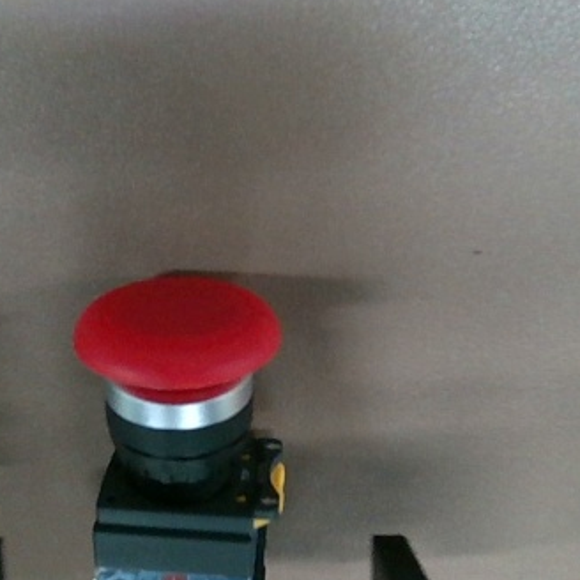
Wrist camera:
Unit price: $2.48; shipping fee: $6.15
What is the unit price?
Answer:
$2.48
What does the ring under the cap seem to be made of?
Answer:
Shiny silver metal
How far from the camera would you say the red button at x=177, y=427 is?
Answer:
Roughly 129 mm.
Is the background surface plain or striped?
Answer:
Plain
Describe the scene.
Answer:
A red mushroom-shaped push button with a silver collar and a black base is on a plain greyish-brown surface. The base has a small yellow part on its right side. Dark gripper parts show at the bottom edge, and soft shadows fall across the surface.
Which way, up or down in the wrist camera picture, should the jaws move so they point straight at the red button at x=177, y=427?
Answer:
Up.
